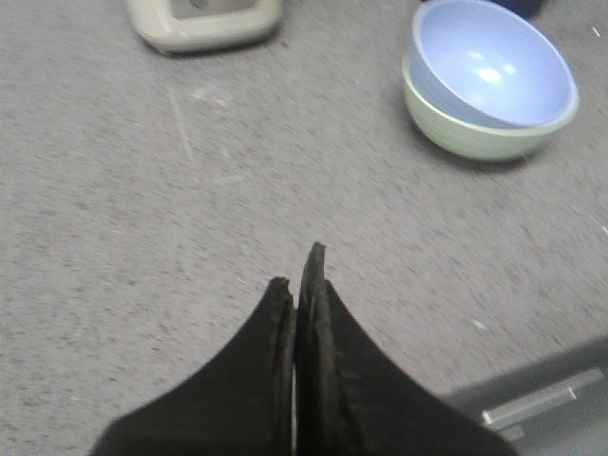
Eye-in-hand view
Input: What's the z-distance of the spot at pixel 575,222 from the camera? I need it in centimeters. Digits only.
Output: 35.2
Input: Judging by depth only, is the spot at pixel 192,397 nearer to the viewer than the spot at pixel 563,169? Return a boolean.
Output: True
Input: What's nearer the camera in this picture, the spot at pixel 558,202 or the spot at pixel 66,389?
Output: spot at pixel 66,389
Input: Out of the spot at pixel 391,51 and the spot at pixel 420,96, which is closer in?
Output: spot at pixel 420,96
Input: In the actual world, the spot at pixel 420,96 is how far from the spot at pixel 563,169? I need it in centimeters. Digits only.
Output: 14.0
